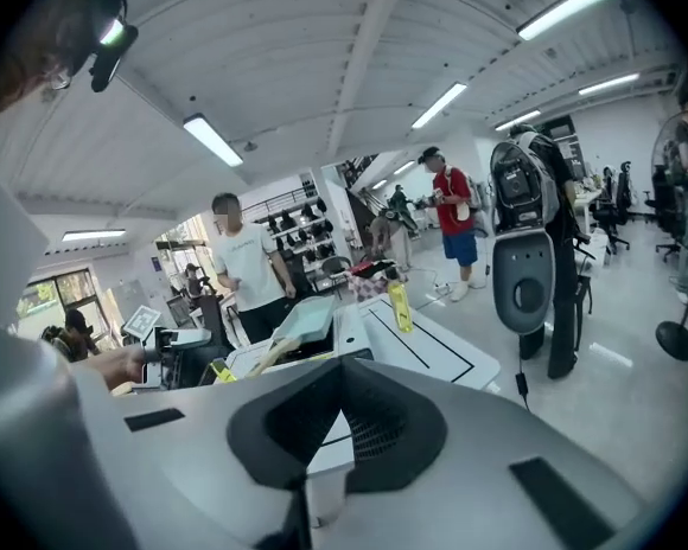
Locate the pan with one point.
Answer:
(306,320)

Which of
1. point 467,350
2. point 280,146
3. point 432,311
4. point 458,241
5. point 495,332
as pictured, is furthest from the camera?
point 280,146

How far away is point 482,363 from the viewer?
0.323m

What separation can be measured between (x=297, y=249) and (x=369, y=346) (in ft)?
10.333

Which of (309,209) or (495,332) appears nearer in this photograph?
(495,332)

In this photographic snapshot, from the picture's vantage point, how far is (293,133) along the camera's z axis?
2.419 meters

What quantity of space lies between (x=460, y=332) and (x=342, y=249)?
2.767 metres

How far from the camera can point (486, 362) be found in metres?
0.319

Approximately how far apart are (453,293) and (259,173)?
4.255 metres

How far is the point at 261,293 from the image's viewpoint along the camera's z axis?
1.356 metres

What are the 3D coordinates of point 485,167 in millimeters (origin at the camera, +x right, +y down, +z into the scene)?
(3411, -2549, 3237)

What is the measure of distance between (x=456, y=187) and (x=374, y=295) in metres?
1.351

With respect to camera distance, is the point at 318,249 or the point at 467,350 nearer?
the point at 467,350

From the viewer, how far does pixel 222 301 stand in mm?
2475

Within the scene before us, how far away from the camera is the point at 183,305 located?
4.219 m

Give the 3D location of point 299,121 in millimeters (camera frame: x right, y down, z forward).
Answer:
(-645, -2225, 2073)

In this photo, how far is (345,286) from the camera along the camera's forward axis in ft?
11.931

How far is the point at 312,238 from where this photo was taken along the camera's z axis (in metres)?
3.420
